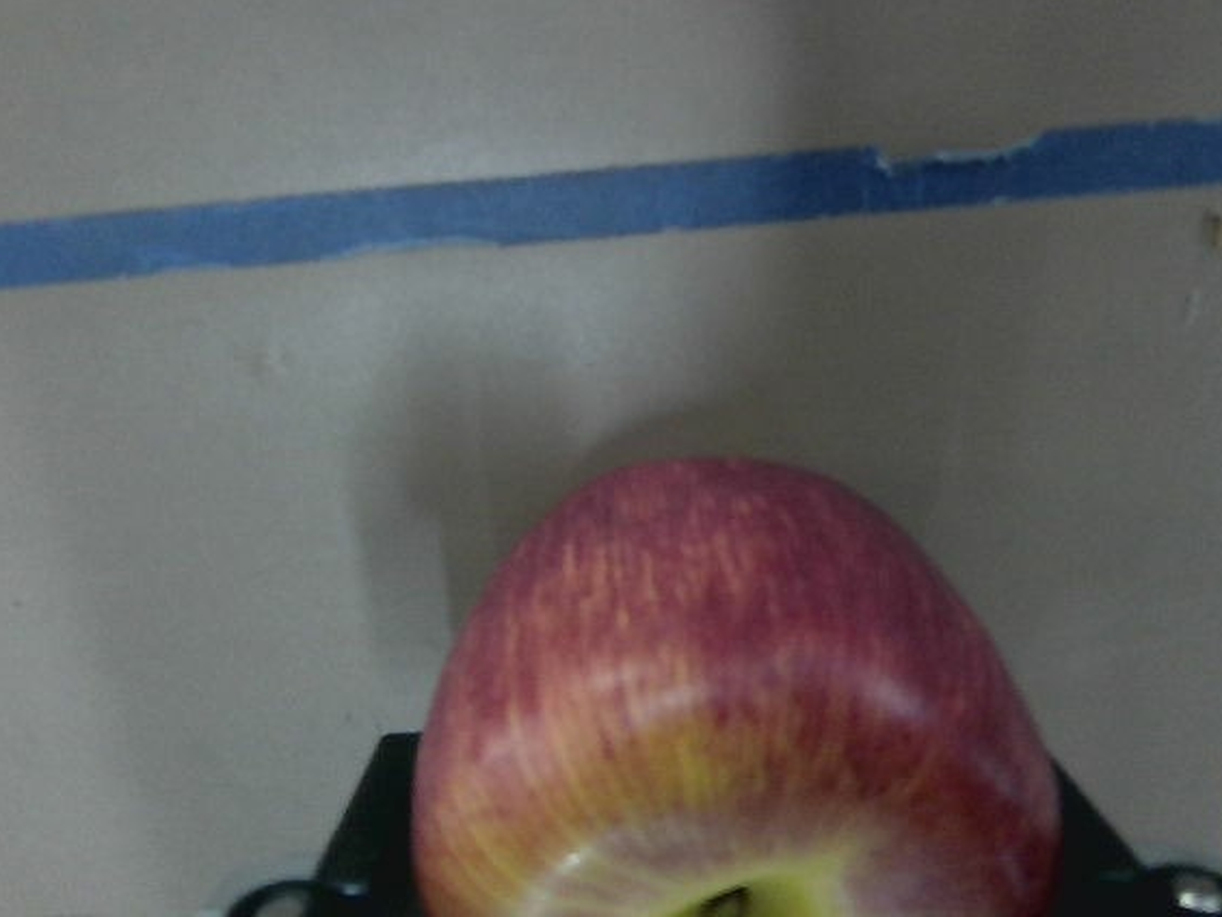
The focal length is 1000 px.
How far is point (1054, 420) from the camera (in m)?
0.155
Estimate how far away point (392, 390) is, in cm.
15.6
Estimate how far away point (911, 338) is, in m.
0.152
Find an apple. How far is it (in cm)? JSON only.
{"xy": [723, 701], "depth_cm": 9.8}
